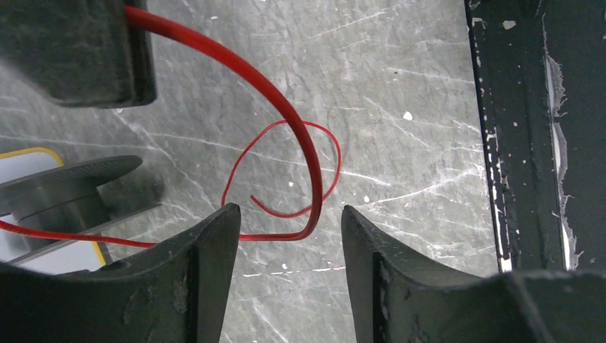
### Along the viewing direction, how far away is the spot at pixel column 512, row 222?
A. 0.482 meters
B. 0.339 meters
B. 0.339 meters

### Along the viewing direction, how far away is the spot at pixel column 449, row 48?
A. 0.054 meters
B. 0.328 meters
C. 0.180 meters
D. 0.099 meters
B. 0.328 meters

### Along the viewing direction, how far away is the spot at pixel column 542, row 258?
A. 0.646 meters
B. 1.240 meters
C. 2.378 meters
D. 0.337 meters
D. 0.337 meters

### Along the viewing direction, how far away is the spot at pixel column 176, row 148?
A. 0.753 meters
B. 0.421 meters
B. 0.421 meters

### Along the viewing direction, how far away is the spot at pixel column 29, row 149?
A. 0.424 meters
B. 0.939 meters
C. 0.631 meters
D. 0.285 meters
A. 0.424 meters

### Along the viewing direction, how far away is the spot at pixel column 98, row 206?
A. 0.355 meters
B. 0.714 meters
A. 0.355 meters

